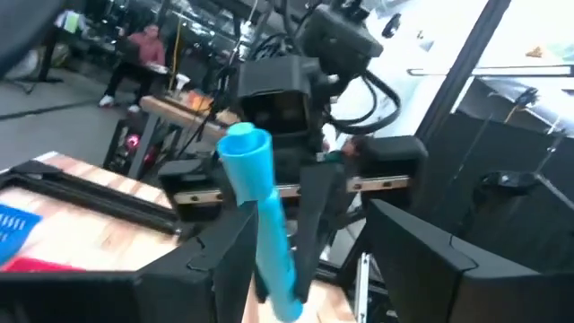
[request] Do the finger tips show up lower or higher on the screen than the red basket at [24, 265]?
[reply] higher
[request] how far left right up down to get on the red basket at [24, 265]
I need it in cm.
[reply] left: 32.5, then down: 17.4
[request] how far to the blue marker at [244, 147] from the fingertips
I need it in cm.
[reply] 3.7
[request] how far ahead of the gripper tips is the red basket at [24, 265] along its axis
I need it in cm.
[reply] 18.3
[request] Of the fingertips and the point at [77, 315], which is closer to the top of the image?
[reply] the fingertips
